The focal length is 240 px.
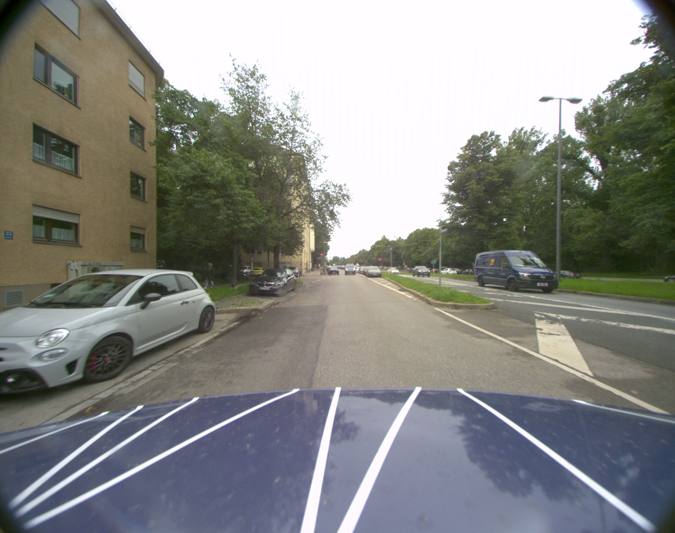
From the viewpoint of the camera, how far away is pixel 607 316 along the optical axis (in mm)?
7020

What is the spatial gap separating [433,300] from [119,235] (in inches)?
573

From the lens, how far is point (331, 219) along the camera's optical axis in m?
22.3

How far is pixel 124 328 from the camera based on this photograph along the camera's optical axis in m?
3.49

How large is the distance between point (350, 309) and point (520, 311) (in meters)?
5.60

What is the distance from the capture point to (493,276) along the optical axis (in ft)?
50.7

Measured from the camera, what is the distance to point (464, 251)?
216 feet

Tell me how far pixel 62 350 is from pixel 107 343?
43 centimetres

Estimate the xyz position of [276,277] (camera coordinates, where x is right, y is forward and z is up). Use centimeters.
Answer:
(-394, 1510, -54)

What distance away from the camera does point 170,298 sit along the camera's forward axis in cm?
475

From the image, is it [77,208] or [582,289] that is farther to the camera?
[582,289]

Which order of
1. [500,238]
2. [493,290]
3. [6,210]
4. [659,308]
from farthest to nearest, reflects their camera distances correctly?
[500,238]
[493,290]
[659,308]
[6,210]

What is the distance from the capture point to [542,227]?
150 ft

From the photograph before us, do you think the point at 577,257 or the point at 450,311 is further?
the point at 577,257

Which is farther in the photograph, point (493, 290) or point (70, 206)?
point (493, 290)

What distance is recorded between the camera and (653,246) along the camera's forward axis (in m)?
34.9

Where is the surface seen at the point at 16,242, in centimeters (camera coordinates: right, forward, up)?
(-1031, 758, 86)

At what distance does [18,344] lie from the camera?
2.74 metres

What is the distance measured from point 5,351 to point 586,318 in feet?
38.0

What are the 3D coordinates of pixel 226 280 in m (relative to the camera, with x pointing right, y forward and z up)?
(-10.69, 22.60, -1.05)

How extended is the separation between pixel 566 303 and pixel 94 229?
19750mm

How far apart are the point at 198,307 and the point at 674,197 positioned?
22304 mm

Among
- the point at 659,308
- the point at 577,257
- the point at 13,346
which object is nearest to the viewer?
the point at 13,346
